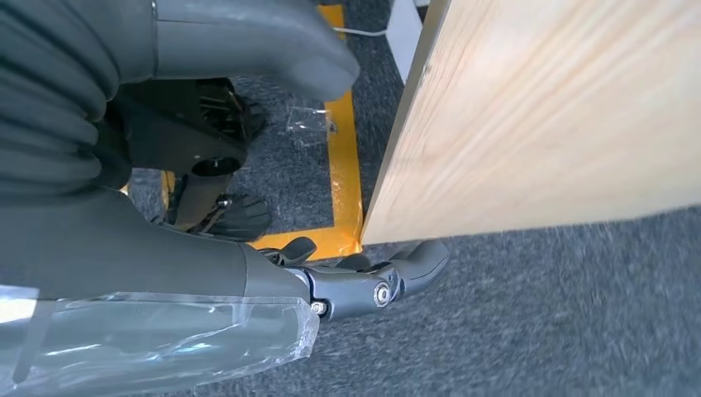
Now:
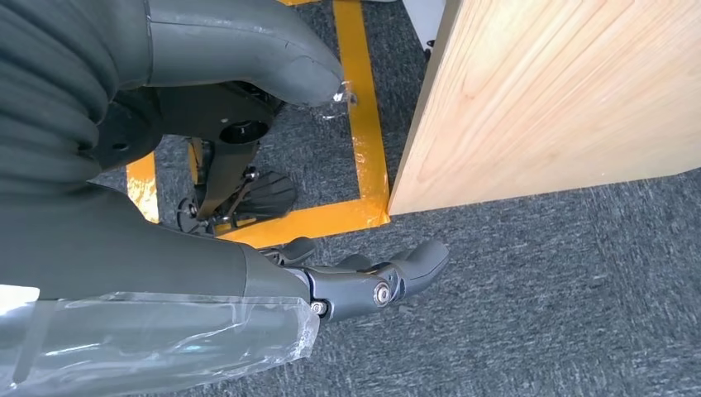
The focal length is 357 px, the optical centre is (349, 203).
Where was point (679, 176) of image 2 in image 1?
[637, 221]
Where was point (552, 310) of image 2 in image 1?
[515, 346]
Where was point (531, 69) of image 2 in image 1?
[486, 142]
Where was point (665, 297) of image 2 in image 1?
[620, 337]
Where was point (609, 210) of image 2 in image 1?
[572, 250]
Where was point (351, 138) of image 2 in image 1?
[328, 166]
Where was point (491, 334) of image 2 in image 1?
[455, 368]
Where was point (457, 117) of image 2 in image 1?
[420, 174]
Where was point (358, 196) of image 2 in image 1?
[332, 224]
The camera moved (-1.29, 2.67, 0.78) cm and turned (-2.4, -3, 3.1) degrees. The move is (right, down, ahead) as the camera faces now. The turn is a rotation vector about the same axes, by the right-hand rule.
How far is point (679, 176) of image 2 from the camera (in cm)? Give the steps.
Match in image 1: (637, 221)
Lens distortion: small
With the camera's turn undone = (637, 221) rotated by (2.4, 3, -3.1) degrees = (669, 190)
Disparity in y = 190 - 176 = 14 px
Pixels from centre = 190 - 203 = -13 px
Depth = (focal length · move down - pixels from centre · move ahead) / disparity = (357 · 2.67 - (-13) · 0.78) / 14 = (953.19 - (-10.14)) / 14 = 963.33 / 14 = 68.8 cm
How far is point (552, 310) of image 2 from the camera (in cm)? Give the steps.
Match in image 1: (515, 346)
Lens distortion: small
With the camera's turn undone = (515, 346) rotated by (2.4, 3, -3.1) degrees = (543, 323)
Disparity in y = 323 - 310 = 13 px
Pixels from centre = 323 - 203 = 120 px
Depth = (focal length · move down - pixels from centre · move ahead) / disparity = (357 · 2.67 - 120 · 0.78) / 13 = (953.19 - 93.6) / 13 = 859.59 / 13 = 66.1 cm
